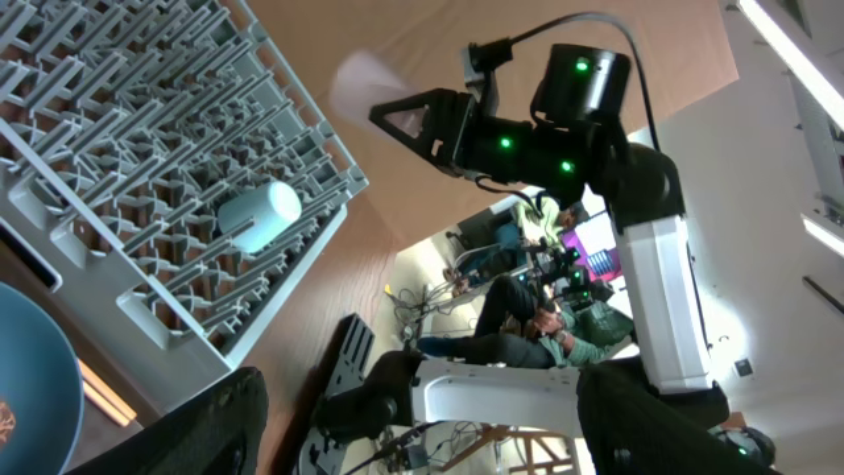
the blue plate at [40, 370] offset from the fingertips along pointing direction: 17.2 centimetres
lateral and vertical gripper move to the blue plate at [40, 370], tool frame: 29.0 centimetres to the left / 15.8 centimetres down
